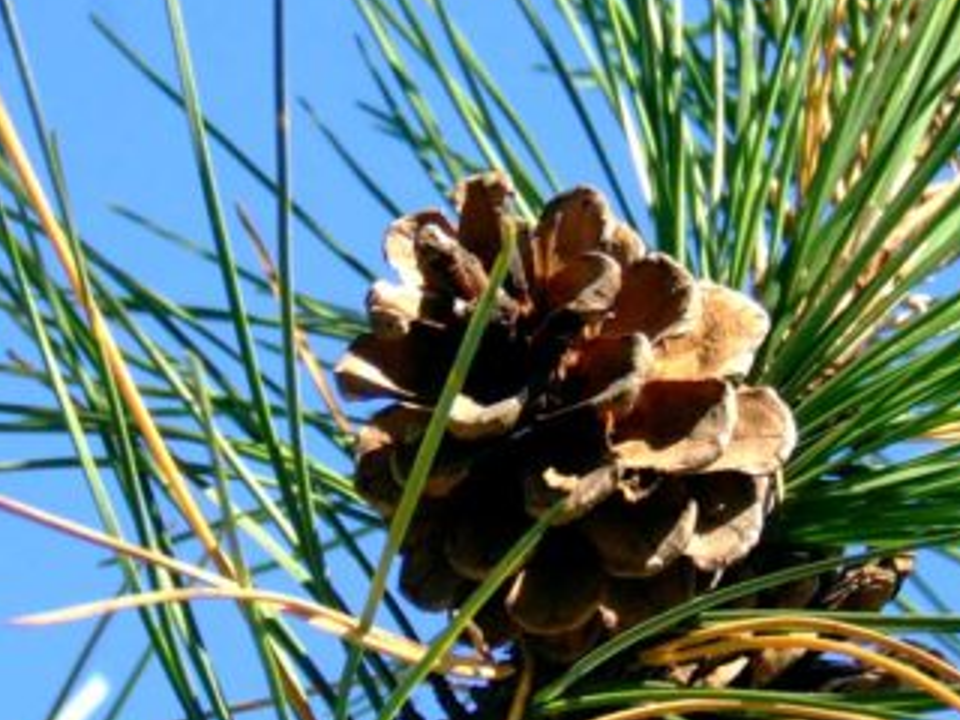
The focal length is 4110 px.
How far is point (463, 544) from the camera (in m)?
0.504
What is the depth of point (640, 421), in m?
0.507
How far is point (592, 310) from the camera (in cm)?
50.3
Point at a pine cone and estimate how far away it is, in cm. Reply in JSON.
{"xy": [565, 415], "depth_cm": 50.4}
